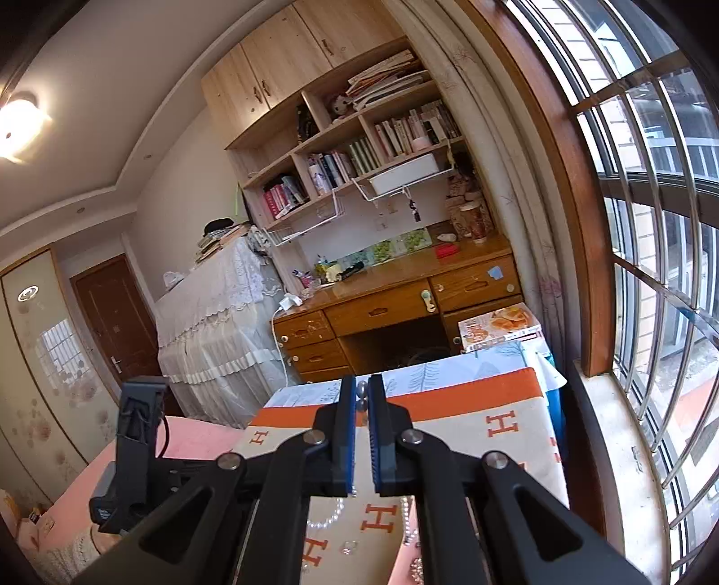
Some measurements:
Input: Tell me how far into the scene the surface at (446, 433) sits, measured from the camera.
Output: Approx. 38.3 cm.
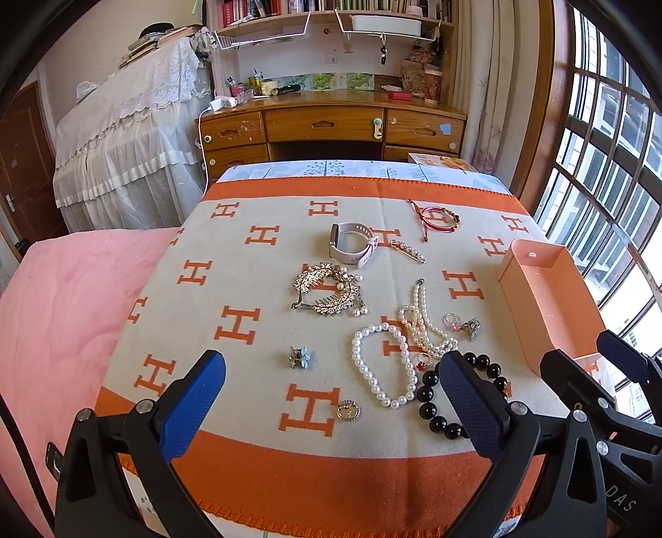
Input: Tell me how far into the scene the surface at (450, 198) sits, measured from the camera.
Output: Approx. 41.1 cm.
